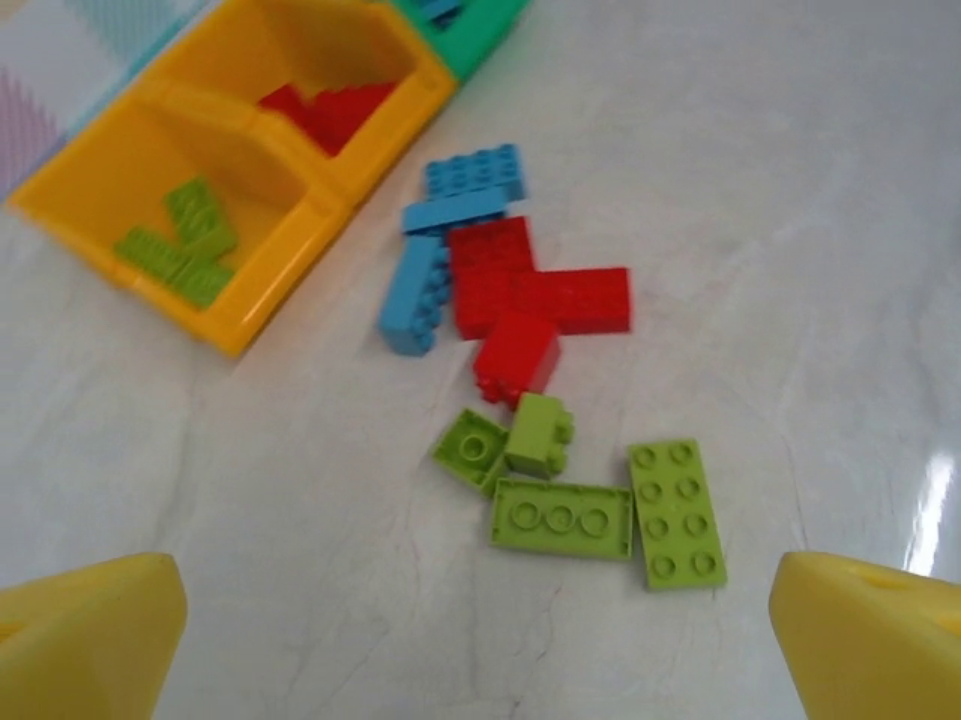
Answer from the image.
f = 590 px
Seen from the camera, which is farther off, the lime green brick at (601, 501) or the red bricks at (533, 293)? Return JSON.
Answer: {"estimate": "red bricks"}
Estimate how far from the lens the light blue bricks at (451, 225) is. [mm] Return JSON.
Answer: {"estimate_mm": 350}
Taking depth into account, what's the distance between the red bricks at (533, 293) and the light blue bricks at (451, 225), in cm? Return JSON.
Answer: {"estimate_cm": 6.9}
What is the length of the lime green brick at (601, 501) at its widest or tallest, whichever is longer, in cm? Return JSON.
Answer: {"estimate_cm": 6.5}
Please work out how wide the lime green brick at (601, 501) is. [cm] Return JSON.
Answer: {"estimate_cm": 3.2}
